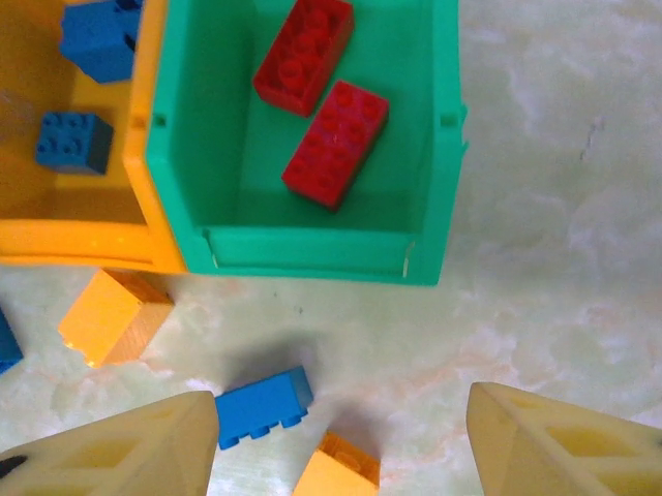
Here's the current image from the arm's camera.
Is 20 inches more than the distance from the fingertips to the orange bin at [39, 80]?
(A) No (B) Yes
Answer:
(B)
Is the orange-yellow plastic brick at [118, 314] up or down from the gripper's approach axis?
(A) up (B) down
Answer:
(B)
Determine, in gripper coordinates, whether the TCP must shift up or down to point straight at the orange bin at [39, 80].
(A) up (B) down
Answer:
(A)
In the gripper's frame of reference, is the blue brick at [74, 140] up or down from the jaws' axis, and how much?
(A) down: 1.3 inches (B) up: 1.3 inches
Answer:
(B)
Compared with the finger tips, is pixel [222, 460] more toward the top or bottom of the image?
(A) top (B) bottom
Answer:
(B)
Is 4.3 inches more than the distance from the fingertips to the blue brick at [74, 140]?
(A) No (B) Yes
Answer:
(A)
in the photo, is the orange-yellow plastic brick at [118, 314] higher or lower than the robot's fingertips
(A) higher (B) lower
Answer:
(A)
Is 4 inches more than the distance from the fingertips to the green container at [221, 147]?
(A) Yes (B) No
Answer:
(B)
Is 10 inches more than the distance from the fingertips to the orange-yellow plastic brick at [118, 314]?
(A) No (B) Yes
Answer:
(B)
